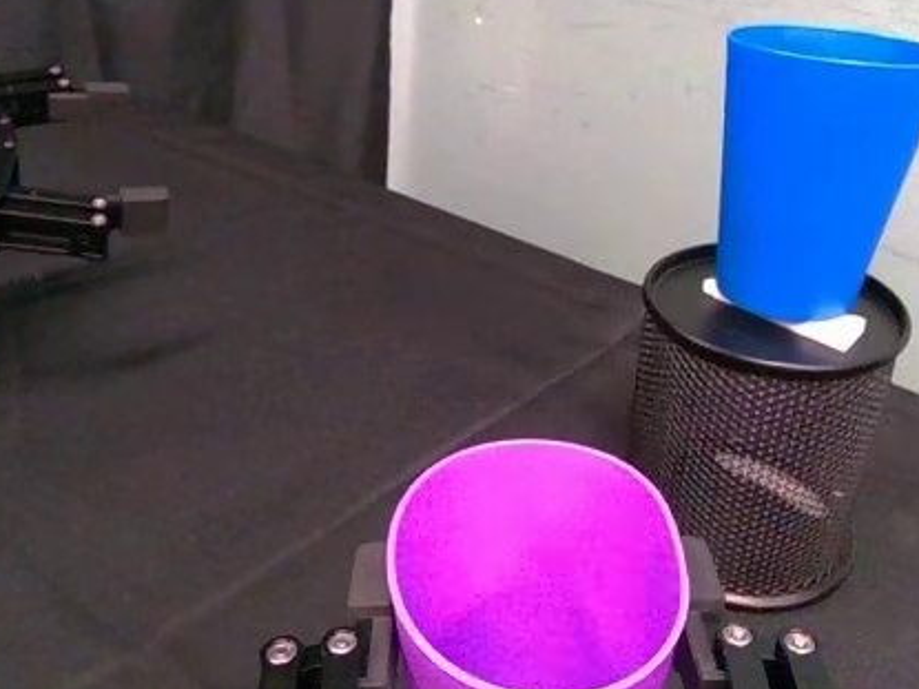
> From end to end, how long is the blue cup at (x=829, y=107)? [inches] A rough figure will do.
Around 4 inches long.
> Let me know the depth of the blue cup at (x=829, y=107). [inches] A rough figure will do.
I'd say 9 inches.
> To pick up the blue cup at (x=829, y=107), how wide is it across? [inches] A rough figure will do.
Looks like 2 inches.
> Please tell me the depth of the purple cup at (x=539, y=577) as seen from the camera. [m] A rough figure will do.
0.17 metres from the camera.
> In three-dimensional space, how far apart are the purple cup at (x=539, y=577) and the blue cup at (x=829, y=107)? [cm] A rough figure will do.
Close to 15 centimetres.
